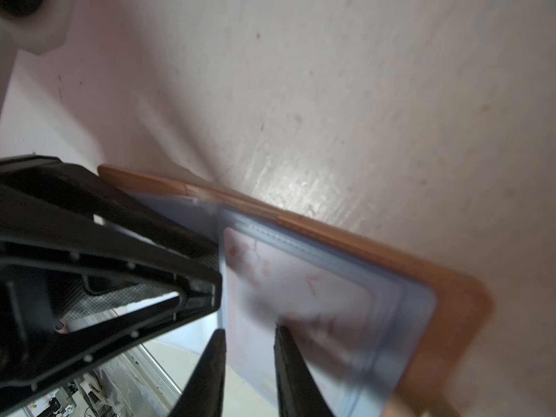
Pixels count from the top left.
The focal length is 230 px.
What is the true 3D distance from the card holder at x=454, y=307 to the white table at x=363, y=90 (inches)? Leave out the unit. 2.3
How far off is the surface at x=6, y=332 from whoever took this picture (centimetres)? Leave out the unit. 6.6
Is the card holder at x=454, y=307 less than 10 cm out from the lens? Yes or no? Yes
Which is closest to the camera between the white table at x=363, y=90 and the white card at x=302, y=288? white table
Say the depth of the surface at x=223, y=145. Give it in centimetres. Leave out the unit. 8.3
